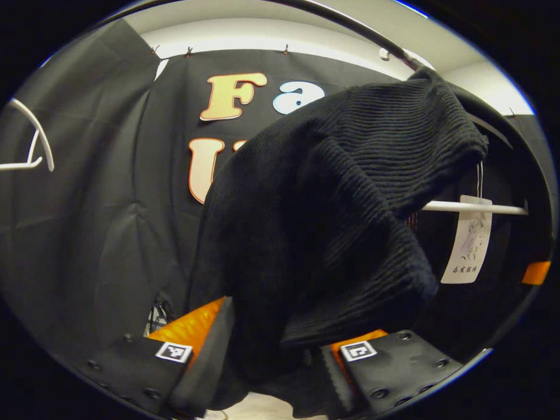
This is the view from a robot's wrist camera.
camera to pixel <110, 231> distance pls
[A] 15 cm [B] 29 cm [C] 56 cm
[C] 56 cm
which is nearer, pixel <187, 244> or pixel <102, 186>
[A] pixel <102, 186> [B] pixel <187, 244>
[A] pixel <102, 186>
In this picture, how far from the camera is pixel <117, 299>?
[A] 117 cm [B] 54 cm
[B] 54 cm
